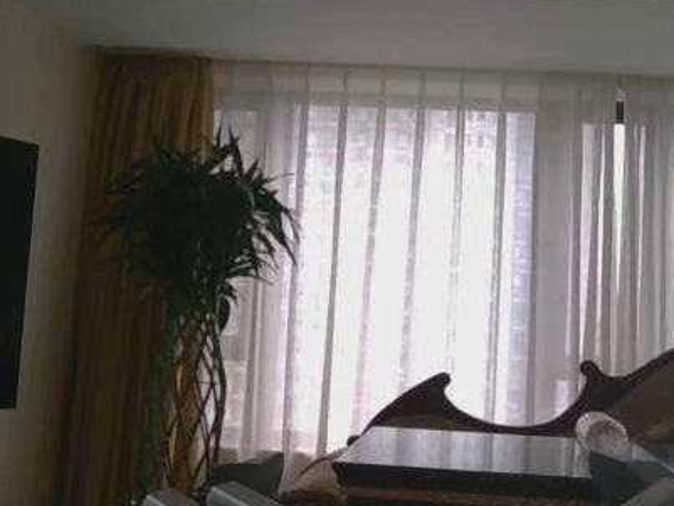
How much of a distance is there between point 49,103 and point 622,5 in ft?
7.530

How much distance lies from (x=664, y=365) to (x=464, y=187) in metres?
1.264

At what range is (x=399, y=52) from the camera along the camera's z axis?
2.976 meters

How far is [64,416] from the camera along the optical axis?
3.111 metres

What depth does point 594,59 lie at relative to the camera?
9.289ft

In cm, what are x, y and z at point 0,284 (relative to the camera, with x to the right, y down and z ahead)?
(-113.5, 11.4, 236.3)

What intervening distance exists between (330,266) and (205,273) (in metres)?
0.831

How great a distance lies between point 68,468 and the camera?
10.015 feet

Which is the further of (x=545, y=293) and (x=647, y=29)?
(x=545, y=293)

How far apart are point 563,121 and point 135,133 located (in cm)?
202.5

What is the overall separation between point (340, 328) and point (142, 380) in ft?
3.073

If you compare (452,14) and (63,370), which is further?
(63,370)

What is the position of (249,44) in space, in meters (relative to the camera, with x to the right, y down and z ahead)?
(-0.371, -0.900, 3.017)

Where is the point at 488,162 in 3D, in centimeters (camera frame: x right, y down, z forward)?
(72.6, -43.3, 316.5)

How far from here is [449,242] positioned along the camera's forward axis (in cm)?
312.7

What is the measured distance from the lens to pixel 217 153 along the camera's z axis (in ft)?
7.983

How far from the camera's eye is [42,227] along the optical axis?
2.918 metres

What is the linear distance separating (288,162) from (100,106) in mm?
901

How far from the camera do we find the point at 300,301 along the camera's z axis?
3.183 meters

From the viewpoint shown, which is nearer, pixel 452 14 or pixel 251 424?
pixel 452 14

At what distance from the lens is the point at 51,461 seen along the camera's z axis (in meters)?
3.019
